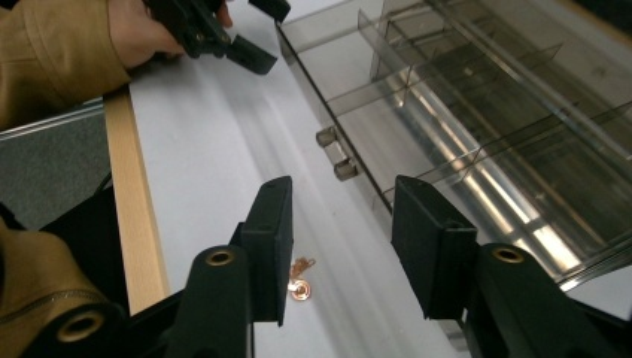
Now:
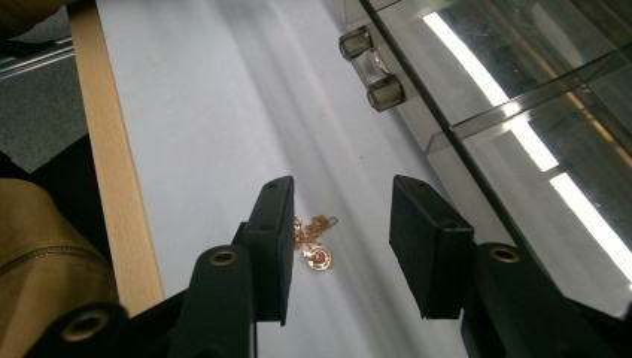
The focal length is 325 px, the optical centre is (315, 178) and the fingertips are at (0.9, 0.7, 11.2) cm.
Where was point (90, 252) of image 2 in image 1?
[101, 297]
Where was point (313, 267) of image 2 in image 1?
[296, 298]
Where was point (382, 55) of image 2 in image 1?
[343, 146]
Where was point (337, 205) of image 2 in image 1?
[315, 249]
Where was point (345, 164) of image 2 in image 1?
[321, 219]
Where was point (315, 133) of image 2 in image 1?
[298, 195]
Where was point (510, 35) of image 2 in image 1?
[428, 132]
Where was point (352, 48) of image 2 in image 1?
[324, 140]
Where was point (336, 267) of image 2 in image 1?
[314, 298]
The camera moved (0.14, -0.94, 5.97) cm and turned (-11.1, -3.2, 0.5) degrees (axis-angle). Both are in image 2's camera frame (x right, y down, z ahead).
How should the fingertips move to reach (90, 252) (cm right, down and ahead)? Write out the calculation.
Same point in image 1: (101, 297)
Lens distortion: small
Corrected for the turn = (101, 297) rotated by (11.1, 3.2, -0.5) degrees = (136, 228)
Disparity in x = 136 - 90 = 46 px
Pixels from centre = 136 - 315 = -179 px
Depth = (focal length * move right - pixels from centre * move ahead) / disparity = (325 * 0.14 - (-179) * 5.97) / 46 = (45.5 - (-1068.63)) / 46 = 1114.13 / 46 = 24.2 cm
Right of the camera ≈ -16.9 cm
Down from the camera ≈ 5.6 cm
Offset = (right, down, depth) - fingertips = (-16.9, 5.6, 24.2) - (0.9, 0.7, 11.2) = (-17.8, 4.9, 13.0) cm
Between the fingers? no
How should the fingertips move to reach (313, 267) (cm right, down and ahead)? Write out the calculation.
Same point in image 1: (296, 298)
Lens distortion: small
Corrected for the turn = (296, 298) rotated by (11.1, 3.2, -0.5) degrees = (315, 230)
Disparity in y = 230 - 267 = -37 px
Pixels from centre = 230 - 178 = 52 px
Depth = (focal length * move down - pixels from centre * move ahead) / disparity = (325 * (-0.94) - 52 * 5.97) / (-37) = (-305.5 - 310.44) / (-37) = -615.94 / (-37) = 16.6 cm
Right of the camera = (x - centre x) * depth / focal length = (313 - 315) * 16.6 / 325 = -0.1 cm
Down from the camera = (y - centre y) * depth / focal length = (267 - 178) * 16.6 / 325 = 4.5 cm
Offset = (right, down, depth) - fingertips = (-0.1, 4.5, 16.6) - (0.9, 0.7, 11.2) = (-1.0, 3.8, 5.4) cm
Between the fingers? no
